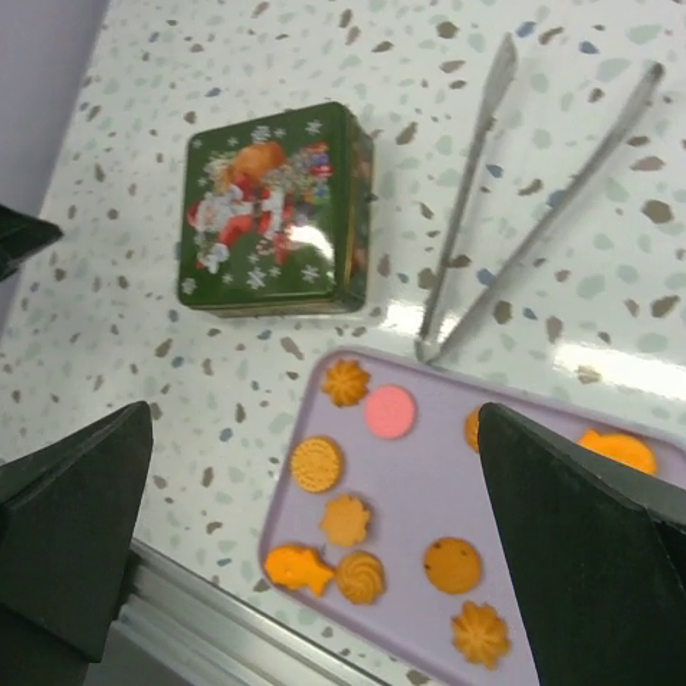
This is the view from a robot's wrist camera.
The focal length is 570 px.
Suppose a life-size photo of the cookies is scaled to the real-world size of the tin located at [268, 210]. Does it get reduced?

no

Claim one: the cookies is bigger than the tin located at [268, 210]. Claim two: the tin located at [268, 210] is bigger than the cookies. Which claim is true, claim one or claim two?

claim two

